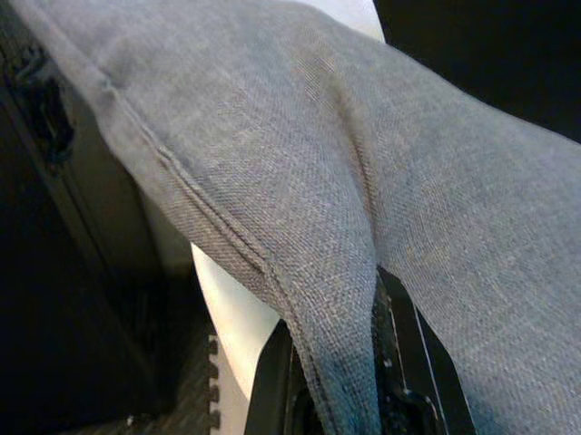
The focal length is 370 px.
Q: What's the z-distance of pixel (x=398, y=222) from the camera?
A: About 4.6 in
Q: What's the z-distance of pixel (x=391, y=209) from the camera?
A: About 4.6 in
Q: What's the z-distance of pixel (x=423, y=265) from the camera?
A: About 4.3 in
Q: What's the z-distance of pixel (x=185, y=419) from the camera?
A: About 30.9 in
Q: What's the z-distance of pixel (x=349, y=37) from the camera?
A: About 6.1 in
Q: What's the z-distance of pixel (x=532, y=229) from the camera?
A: About 4.5 in
